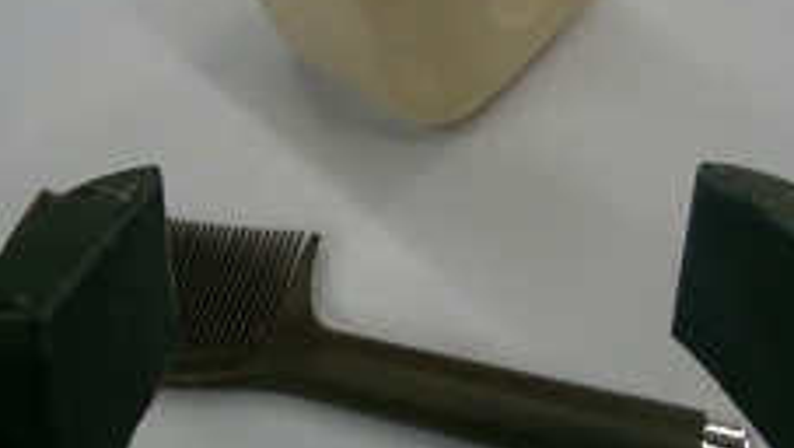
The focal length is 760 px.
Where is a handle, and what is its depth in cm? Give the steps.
Position in the image: (613, 435)
Opposite edges: (479, 441), (497, 370)
Apparent span = √((497 - 479)² + (441 - 370)²) = 73 px
Real span ≈ 1.6 cm
Distance = focal length × real span / apparent span = 760 × 1.6 / 73 = 16.7 cm
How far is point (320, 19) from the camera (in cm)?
19.7
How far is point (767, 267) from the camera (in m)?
0.09
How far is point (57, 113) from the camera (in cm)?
26.7
